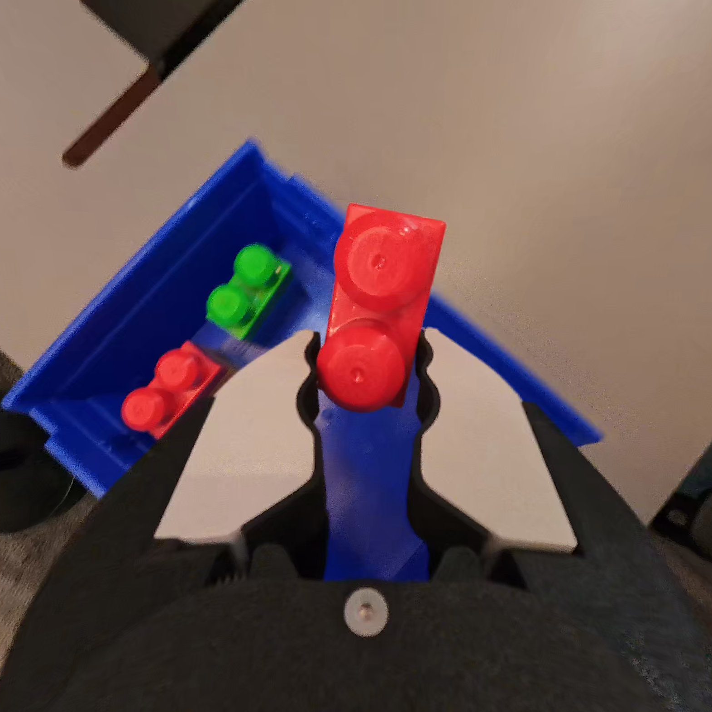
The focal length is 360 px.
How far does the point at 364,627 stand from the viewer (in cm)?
5.0

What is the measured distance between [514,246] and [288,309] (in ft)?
0.686

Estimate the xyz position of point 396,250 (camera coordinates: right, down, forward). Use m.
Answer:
(0.011, -0.029, 0.099)

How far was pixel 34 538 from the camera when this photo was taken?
108.2 centimetres

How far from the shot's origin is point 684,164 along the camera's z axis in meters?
0.325

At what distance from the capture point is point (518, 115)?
1.091 ft

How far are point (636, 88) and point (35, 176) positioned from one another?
0.551 meters

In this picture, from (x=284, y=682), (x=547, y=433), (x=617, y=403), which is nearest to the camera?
(x=284, y=682)

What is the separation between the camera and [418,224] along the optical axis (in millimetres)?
104

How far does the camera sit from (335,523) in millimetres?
304

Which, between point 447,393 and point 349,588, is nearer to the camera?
point 349,588

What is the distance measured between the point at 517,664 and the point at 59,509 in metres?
1.357

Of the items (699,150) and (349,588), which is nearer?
(349,588)

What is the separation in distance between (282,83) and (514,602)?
0.415m

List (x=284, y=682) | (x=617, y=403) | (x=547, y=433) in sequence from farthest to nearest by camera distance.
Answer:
(x=617, y=403) > (x=547, y=433) > (x=284, y=682)

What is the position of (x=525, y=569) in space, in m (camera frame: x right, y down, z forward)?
(0.027, 0.034, 0.057)

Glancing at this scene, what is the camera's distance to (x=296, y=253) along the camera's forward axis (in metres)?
0.323

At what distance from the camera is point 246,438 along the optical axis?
0.265 feet

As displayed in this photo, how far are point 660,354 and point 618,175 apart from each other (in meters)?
0.167

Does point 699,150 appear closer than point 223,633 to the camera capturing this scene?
No

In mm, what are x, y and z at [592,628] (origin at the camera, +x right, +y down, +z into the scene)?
(33, 39, 50)

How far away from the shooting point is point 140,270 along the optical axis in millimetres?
228

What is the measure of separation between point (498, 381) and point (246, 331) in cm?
20.1
